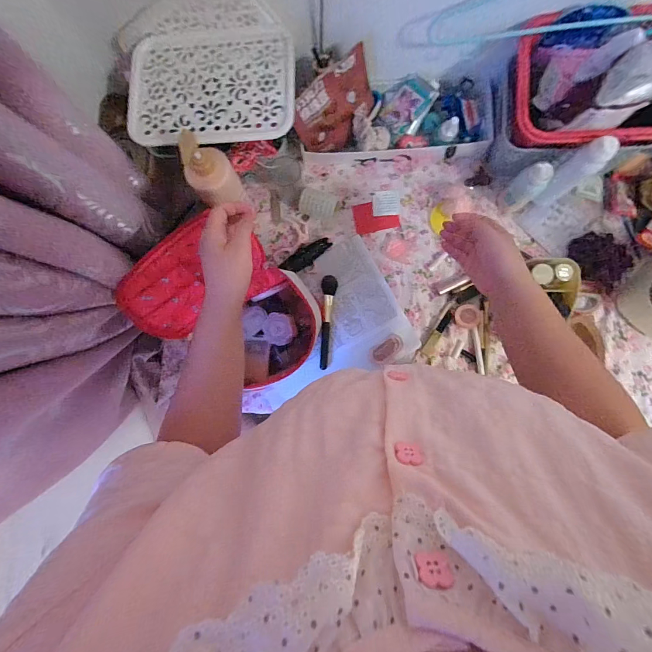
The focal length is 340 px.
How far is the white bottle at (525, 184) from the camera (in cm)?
55.8
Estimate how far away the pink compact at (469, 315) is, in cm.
60.3
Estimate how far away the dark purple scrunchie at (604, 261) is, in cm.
58.0
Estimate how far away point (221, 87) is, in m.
0.47
